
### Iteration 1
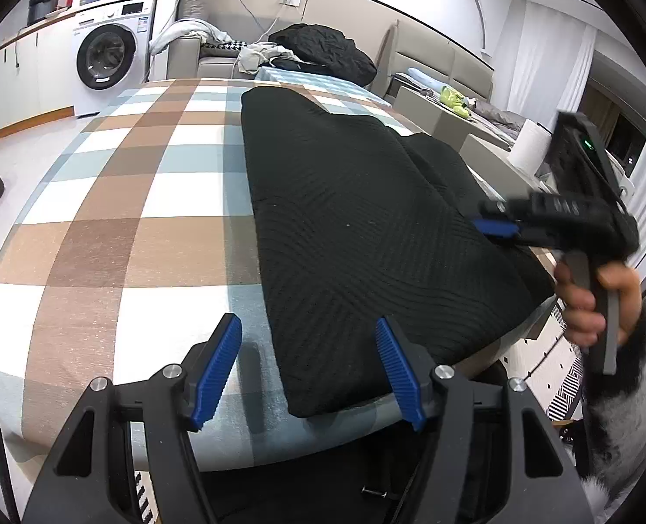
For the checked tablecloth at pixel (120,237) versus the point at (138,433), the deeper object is the checked tablecloth at pixel (120,237).

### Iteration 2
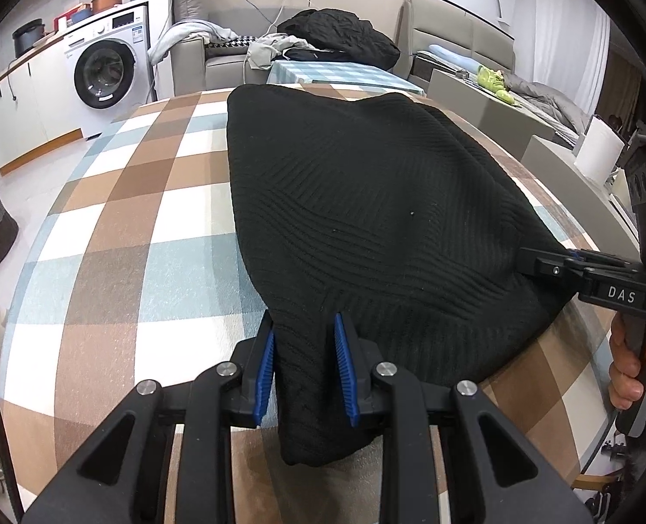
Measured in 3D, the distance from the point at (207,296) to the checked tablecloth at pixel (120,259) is 8.5cm.
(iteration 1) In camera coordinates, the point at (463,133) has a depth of 84.5cm.
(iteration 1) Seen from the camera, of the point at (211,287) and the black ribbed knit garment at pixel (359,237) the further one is the black ribbed knit garment at pixel (359,237).
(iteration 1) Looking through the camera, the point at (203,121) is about 32.3cm away.
